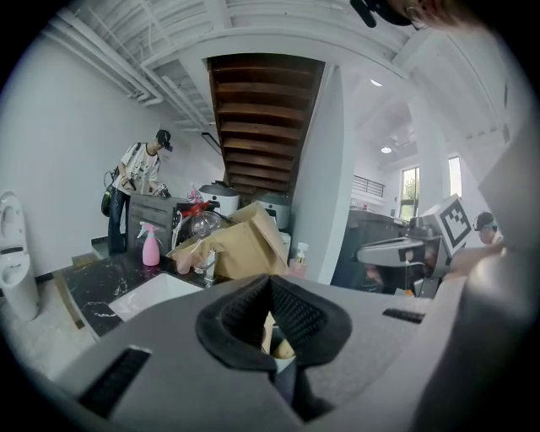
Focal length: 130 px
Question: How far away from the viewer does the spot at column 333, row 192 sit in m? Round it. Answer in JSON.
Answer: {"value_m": 0.82}

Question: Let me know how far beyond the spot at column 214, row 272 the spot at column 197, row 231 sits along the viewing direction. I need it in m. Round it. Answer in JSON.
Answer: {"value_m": 0.25}

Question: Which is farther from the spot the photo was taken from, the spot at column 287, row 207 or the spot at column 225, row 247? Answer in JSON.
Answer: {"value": "spot at column 287, row 207"}

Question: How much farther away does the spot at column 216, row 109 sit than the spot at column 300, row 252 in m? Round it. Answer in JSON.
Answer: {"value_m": 0.94}

